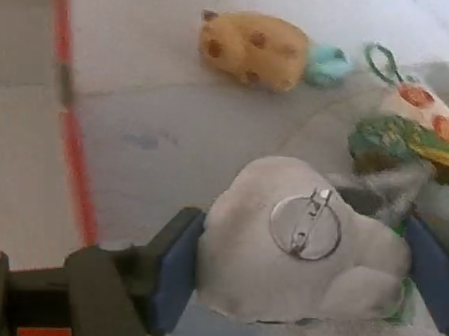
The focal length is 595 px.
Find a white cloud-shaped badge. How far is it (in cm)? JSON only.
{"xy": [300, 249], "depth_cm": 13.6}
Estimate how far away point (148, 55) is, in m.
0.406
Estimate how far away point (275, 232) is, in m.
0.136
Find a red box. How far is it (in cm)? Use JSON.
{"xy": [61, 98], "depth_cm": 23.9}
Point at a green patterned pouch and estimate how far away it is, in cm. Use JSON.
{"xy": [412, 130], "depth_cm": 36.5}
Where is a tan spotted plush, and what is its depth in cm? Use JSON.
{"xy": [257, 51], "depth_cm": 38.1}
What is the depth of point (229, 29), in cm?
38.5
